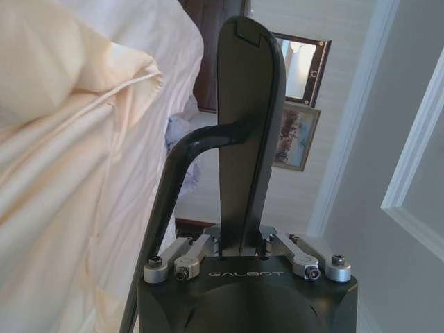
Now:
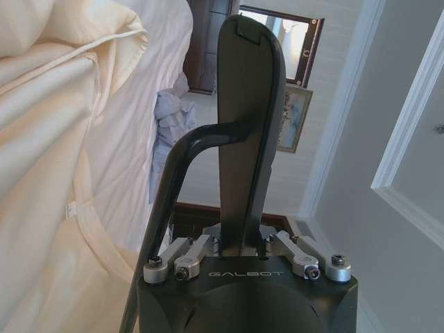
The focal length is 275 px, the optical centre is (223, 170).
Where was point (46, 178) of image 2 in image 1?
[69, 219]
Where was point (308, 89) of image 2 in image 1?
[316, 108]
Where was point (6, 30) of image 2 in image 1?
[44, 96]
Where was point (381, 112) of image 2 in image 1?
[390, 131]
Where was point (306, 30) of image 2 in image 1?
[314, 52]
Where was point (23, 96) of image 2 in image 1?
[54, 148]
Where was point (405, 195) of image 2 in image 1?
[417, 215]
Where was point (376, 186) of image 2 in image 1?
[386, 206]
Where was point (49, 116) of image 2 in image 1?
[74, 162]
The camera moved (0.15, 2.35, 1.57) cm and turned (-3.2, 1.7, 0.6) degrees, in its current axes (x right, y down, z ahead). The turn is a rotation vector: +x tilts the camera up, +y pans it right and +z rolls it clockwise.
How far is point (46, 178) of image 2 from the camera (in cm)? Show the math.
Same point in image 1: (69, 219)
Lens distortion: small
With the camera's turn undone = (69, 219) rotated by (3.2, -1.7, -0.6) degrees = (60, 206)
Parallax in y = 206 - 178 = 28 px
Pixels from centre = 206 - 170 = 36 px
Depth = (focal length · move down - pixels from centre · move ahead) / parallax = (275 · 2.35 - 36 · 1.57) / 28 = (646.25 - 56.52) / 28 = 589.73 / 28 = 21.1 cm
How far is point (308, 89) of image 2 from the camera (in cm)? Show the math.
Same point in image 1: (316, 108)
Lens distortion: small
With the camera's turn undone = (316, 108) rotated by (3.2, -1.7, -0.6) degrees = (308, 91)
Parallax in y = 91 - 89 = 2 px, too small to triangulate
Depth by eye ≈ 327.9 cm
